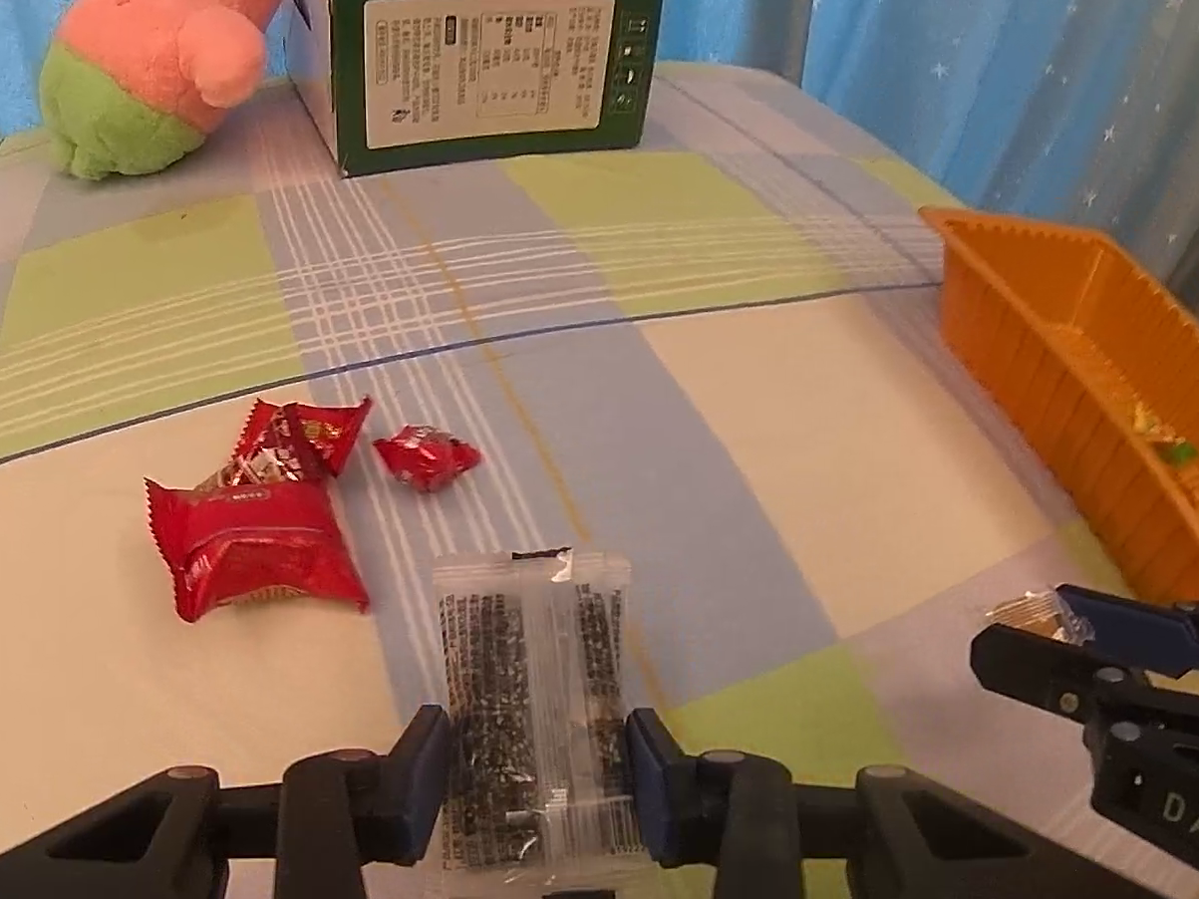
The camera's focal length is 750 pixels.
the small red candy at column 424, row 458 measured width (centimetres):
2.5
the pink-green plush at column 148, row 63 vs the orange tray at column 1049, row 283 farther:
orange tray
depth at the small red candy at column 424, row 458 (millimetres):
249
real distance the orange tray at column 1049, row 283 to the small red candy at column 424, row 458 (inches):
16.4
